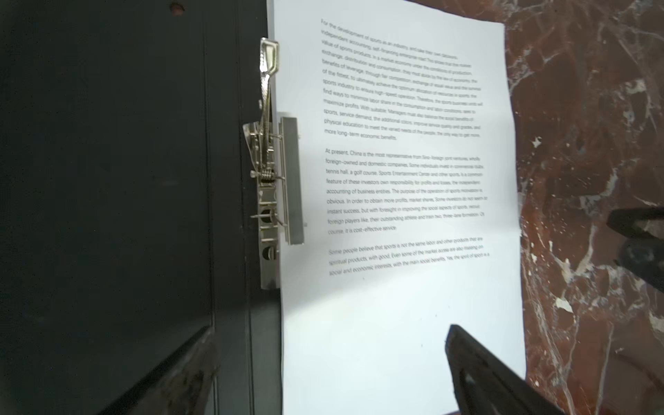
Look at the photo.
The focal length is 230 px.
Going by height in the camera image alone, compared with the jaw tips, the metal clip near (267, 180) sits higher.
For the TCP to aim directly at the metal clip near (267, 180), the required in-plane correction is 39 mm to the left and 34 mm up.
